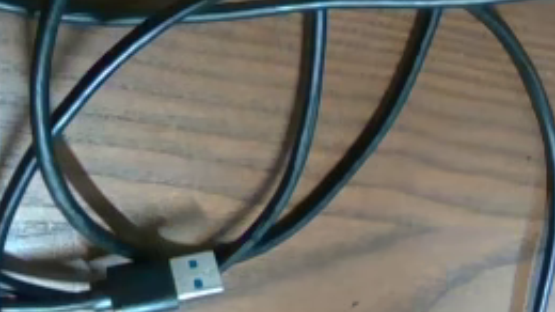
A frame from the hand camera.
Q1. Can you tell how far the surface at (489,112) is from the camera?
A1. 0.242 meters, roughly.

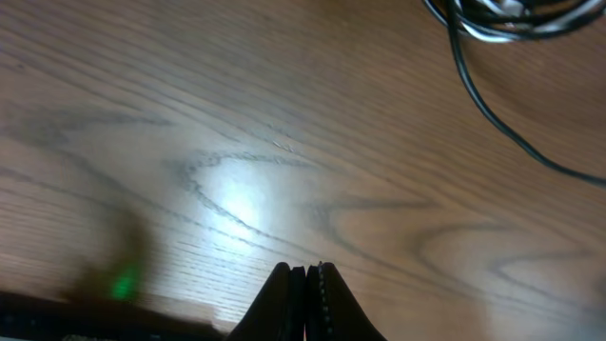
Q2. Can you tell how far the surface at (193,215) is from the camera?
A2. 0.245 meters, roughly.

